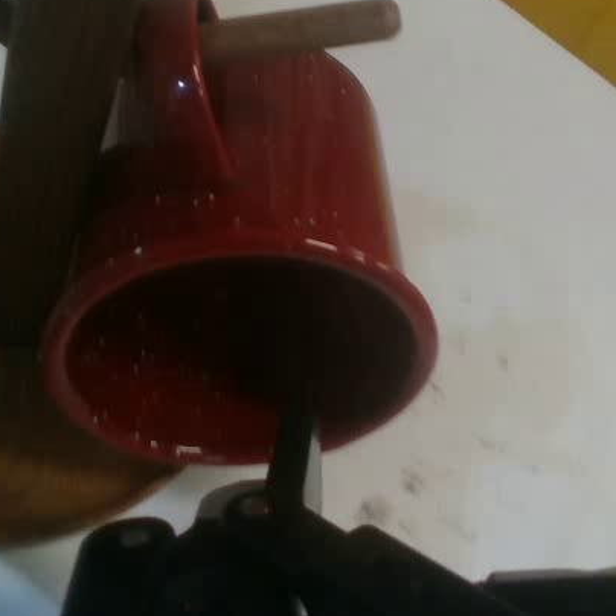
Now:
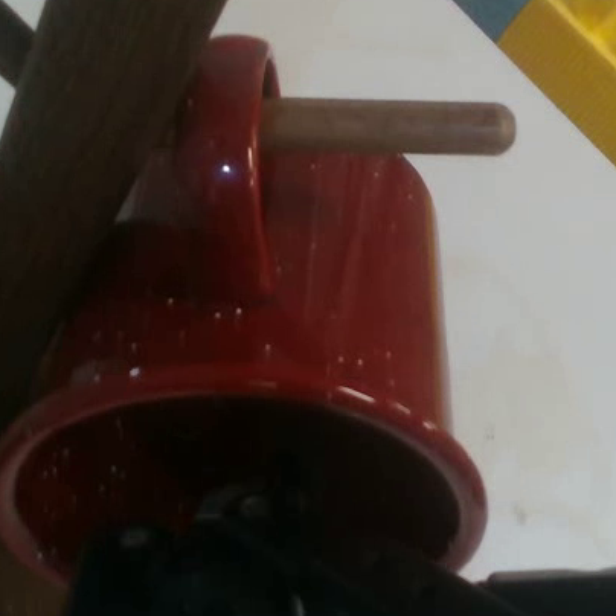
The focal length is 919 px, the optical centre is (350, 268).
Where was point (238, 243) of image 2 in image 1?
[200, 142]
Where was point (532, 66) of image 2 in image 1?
out of view
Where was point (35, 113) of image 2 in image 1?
[25, 64]
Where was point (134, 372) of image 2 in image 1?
[138, 251]
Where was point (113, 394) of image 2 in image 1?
[126, 270]
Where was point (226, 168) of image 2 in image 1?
[179, 84]
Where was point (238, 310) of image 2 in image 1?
[211, 195]
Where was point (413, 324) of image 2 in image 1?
[356, 190]
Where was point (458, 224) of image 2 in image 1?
[416, 120]
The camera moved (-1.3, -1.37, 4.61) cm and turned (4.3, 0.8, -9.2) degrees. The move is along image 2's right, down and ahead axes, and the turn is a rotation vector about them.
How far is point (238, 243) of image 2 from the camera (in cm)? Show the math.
In image 1: (200, 142)
Lens distortion: small
With the camera's turn undone = (200, 142) rotated by (-4.3, -0.8, 9.2) degrees = (205, 188)
Parallax in y = 188 - 243 = -55 px
Pixels from centre = 188 - 268 = -80 px
Depth = (focal length * move down - pixels from centre * move ahead) / parallax = (919 * (-1.37) - (-80) * 4.61) / (-55) = (-1259.03 - (-368.8)) / (-55) = -890.23 / (-55) = 16.2 cm
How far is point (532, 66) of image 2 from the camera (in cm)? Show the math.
In image 1: out of view, so can't triangulate
Depth ~ 79.0 cm
